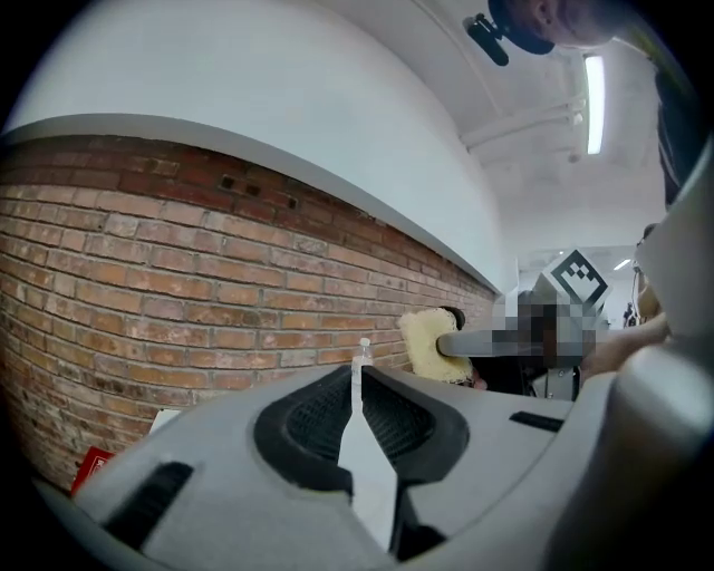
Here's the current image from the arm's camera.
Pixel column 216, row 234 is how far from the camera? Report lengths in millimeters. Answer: Estimated at 346 mm.
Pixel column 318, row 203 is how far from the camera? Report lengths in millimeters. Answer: Estimated at 518 mm.
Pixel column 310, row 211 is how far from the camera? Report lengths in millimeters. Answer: Estimated at 502 mm.
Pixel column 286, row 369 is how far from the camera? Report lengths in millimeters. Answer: Estimated at 448 mm.
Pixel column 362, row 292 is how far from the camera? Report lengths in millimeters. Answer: Estimated at 626 mm.
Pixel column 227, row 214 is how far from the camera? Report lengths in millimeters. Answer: Estimated at 358 mm.
